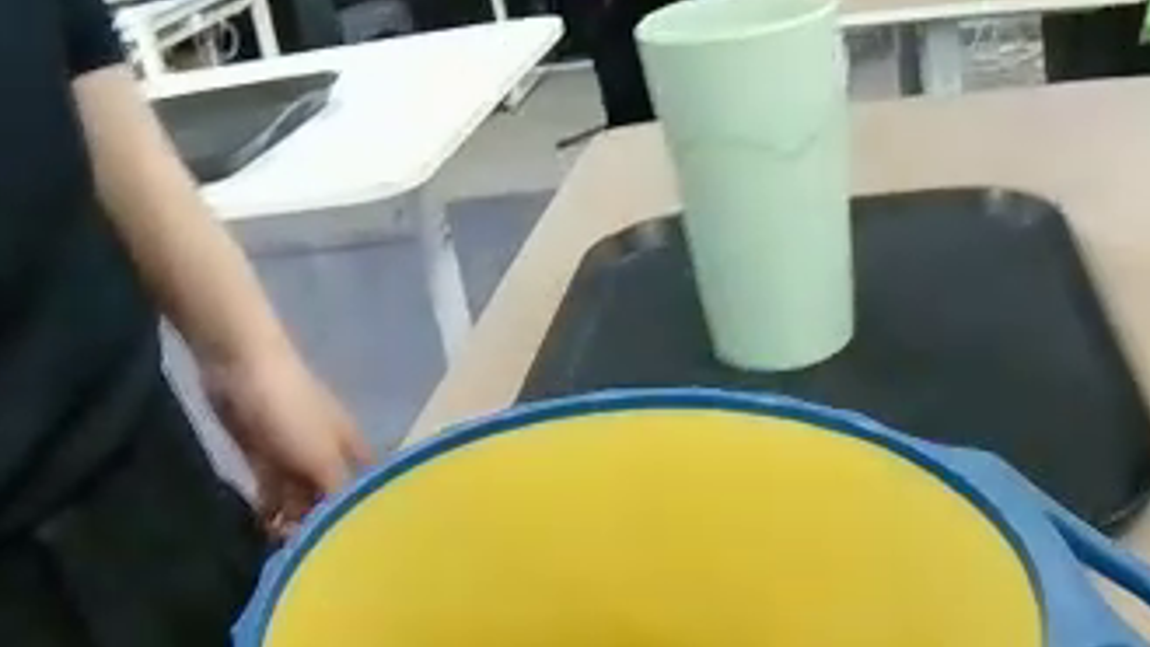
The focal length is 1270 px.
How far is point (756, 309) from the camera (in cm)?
55.9
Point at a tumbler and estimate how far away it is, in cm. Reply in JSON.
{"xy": [760, 173], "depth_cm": 52.5}
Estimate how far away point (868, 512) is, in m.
0.13
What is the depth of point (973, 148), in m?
0.81
